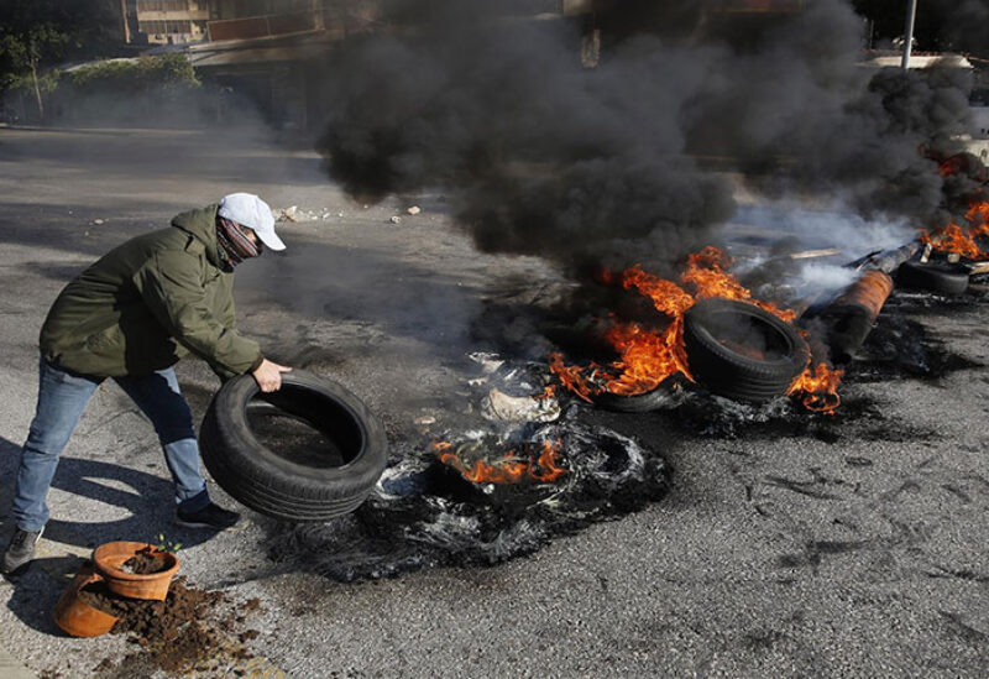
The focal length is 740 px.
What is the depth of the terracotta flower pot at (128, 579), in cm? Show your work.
Opposite edges: (90, 555), (179, 568)
Physical span: about 39.6 cm
Apparent span = sqrt((179 - 90)^2 + (568 - 555)^2) = 90 px
Depth = focal length * physical span / apparent span = 740 * 39.6 / 90 = 325.6 cm
